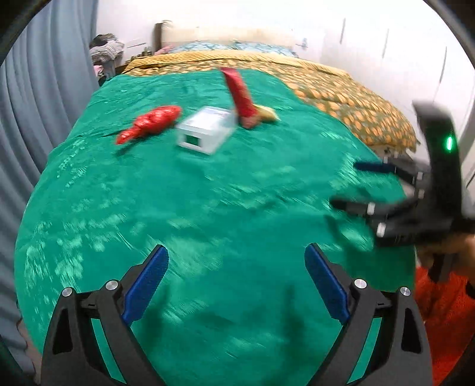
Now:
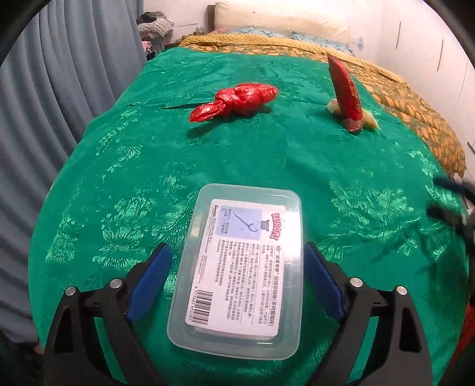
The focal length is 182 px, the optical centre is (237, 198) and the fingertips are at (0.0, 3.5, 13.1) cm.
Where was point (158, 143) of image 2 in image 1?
[97, 163]
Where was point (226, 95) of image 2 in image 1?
[140, 121]
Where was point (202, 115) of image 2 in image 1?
[123, 139]
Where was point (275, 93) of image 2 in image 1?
[180, 111]
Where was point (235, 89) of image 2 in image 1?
[148, 115]
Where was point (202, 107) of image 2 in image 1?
[124, 132]
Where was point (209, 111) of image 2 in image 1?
[128, 135]
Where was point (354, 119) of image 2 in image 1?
[246, 116]
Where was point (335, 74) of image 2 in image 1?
[227, 83]
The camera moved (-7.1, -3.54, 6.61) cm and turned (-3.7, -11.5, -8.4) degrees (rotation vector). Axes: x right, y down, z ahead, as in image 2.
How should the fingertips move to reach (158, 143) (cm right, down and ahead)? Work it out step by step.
In image 1: (97, 163)
Lens distortion: too large to triangulate
Depth: about 18.5 cm
Right of the camera: about -8.8 cm
Down from the camera: about -6.1 cm
From the fingertips = (right, down, depth) - fingertips = (-8.8, -6.1, 18.5) - (0.0, 3.5, 13.1) = (-8.8, -9.6, 5.4) cm
Between the fingers? no
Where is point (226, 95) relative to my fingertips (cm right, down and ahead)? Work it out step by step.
In image 1: (140, 121)
Lens distortion: too large to triangulate
Depth: about 19.5 cm
Right of the camera: about -1.3 cm
Down from the camera: about -12.4 cm
From the fingertips = (right, down, depth) - fingertips = (-1.3, -12.4, 19.5) - (0.0, 3.5, 13.1) = (-1.3, -15.9, 6.4) cm
Between the fingers? no
